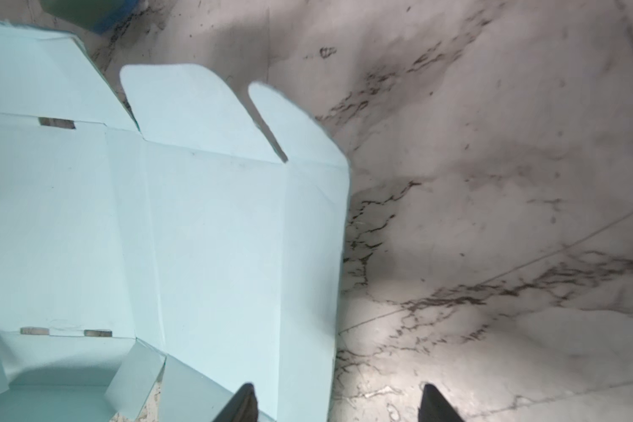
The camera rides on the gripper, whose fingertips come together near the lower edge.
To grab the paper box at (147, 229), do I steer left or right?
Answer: Left.
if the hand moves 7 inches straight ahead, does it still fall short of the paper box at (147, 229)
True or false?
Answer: False.
